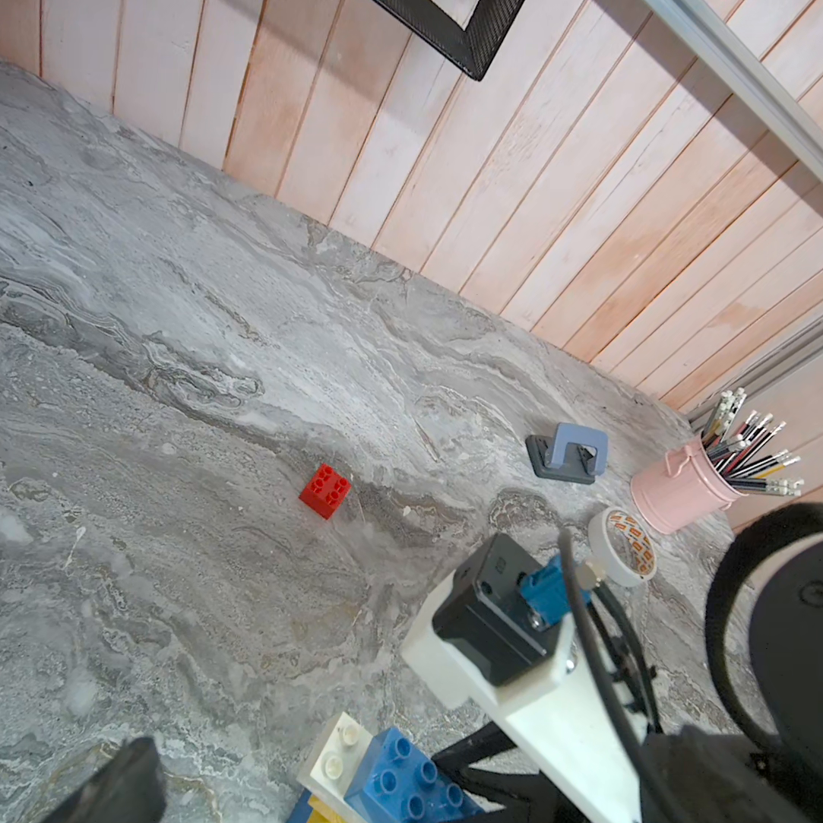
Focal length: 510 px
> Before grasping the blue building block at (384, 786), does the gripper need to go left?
Yes
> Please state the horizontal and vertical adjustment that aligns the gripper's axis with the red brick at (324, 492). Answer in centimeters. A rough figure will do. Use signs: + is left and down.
[8, 13]
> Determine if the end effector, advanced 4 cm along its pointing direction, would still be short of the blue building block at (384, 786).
Yes
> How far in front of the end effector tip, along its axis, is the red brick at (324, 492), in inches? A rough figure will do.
12
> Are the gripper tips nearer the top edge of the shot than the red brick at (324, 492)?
No
